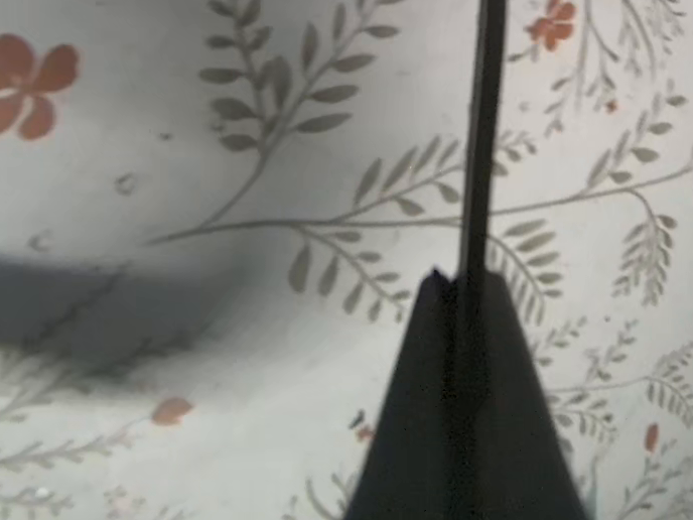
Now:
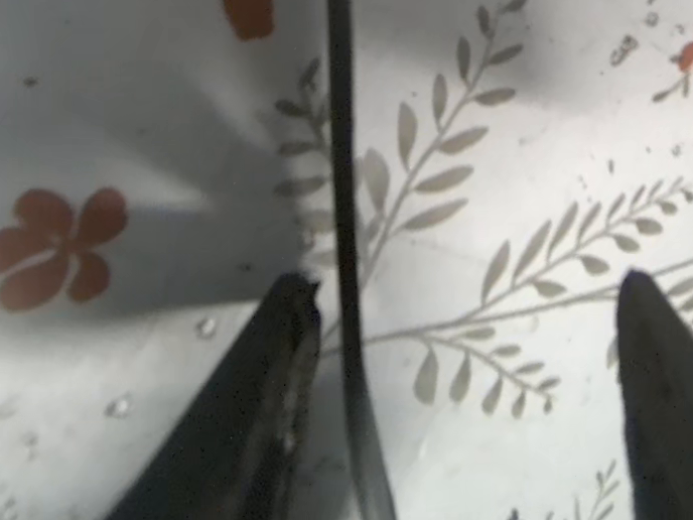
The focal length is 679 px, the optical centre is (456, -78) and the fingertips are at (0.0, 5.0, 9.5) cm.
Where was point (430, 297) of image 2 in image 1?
[312, 194]
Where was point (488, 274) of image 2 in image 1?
[361, 184]
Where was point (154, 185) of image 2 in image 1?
[103, 51]
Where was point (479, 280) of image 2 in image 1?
[354, 188]
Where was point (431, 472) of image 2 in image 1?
[295, 358]
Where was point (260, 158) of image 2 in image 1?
[191, 45]
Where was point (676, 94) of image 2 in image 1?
[526, 58]
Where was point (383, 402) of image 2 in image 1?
[260, 282]
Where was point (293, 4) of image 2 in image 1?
out of view
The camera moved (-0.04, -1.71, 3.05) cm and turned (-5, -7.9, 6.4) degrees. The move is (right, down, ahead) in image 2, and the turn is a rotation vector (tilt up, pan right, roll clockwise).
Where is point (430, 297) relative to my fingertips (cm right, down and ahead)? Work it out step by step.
Match in image 1: (312, 194)
Lens distortion: small
Corrected for the turn = (312, 194) rotated by (5, 7.9, -6.4) degrees = (437, 132)
Parallax in y = 132 − 297 = -165 px
Pixels from centre = 132 − (-78) = 210 px
Depth = (focal length × move down − pixels from centre × move ahead) ÷ parallax = (679 × (-1.71) − 210 × 3.05) ÷ (-165) = (-1161.09 − 640.5) ÷ (-165) = -1801.59 ÷ (-165) = 10.9 cm
Right of the camera ≈ -0.4 cm
Down from the camera ≈ 5.6 cm
From the fingertips = (right, down, depth) − fingertips = (-0.4, 5.6, 10.9) − (0.0, 5.0, 9.5) = (-0.4, 0.6, 1.4) cm
Would closing now pinch that exact spot? maybe
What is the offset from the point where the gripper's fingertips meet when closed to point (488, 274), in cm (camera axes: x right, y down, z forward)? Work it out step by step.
Match in image 1: (361, 184)
Lens distortion: small
Corrected for the turn = (361, 184) rotated by (5, 7.9, -6.4) degrees = (482, 120)
Parallax in y = 120 − 274 = -154 px
Pixels from centre = 120 − (-78) = 198 px
Depth = (focal length × move down − pixels from centre × move ahead) ÷ parallax = (679 × (-1.71) − 198 × 3.05) ÷ (-154) = (-1161.09 − 603.9) ÷ (-154) = -1764.99 ÷ (-154) = 11.5 cm
Right of the camera ≈ 0.5 cm
Down from the camera ≈ 5.5 cm
From the fingertips = (right, down, depth) − fingertips = (0.5, 5.5, 11.5) − (0.0, 5.0, 9.5) = (0.5, 0.5, 2.0) cm
Would closing now pinch that exact spot? maybe
